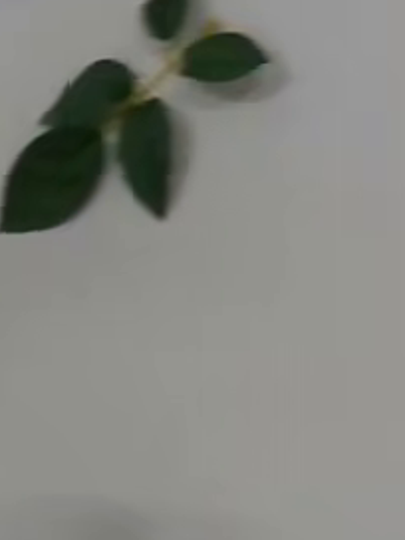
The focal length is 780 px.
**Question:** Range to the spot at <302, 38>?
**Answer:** It's about 0.371 m away.

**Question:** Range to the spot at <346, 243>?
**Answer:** It's about 0.342 m away.

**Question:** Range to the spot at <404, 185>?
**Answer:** It's about 0.338 m away.

